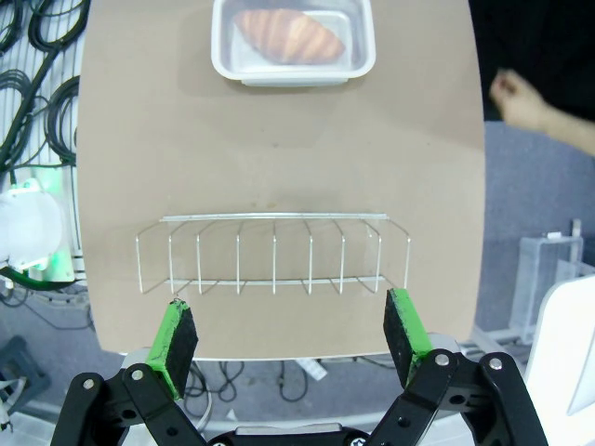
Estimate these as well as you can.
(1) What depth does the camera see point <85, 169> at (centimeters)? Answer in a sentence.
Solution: The range from the camera to point <85, 169> is 42.7 cm.
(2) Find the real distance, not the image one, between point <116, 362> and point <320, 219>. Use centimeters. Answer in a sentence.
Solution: Going straight from point <116, 362> to point <320, 219> covers 161.1 cm.
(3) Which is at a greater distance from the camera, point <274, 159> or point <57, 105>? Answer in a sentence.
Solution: Of point <274, 159> and point <57, 105>, the one with the larger depth is point <57, 105>.
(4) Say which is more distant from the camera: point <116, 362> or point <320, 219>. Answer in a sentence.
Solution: For point <116, 362> versus point <320, 219>, the deeper object is point <116, 362>.
